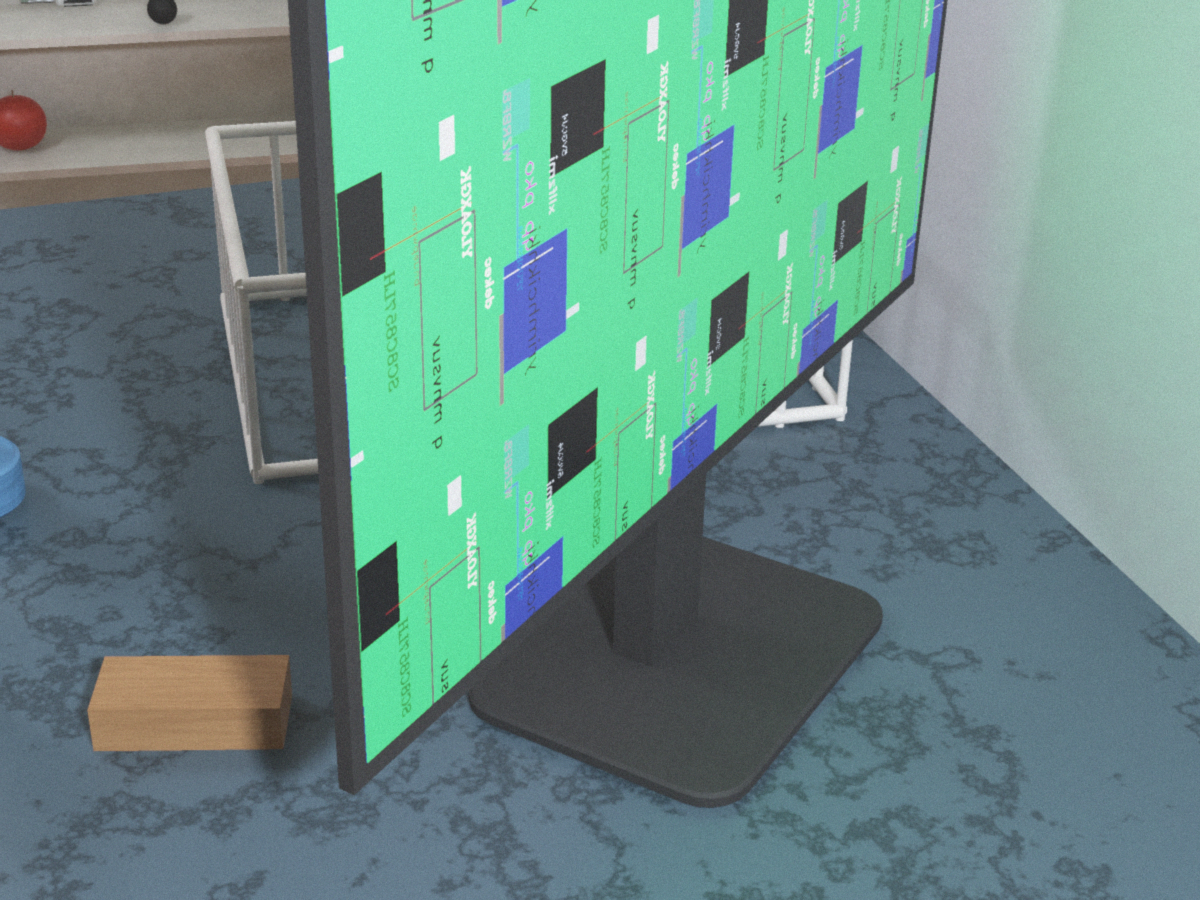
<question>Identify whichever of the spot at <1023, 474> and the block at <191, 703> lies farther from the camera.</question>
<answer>The spot at <1023, 474> lies farther out.</answer>
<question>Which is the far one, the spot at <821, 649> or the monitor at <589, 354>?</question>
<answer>My answer is the spot at <821, 649>.</answer>
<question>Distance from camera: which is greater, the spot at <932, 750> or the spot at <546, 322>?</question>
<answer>That would be the spot at <932, 750>.</answer>
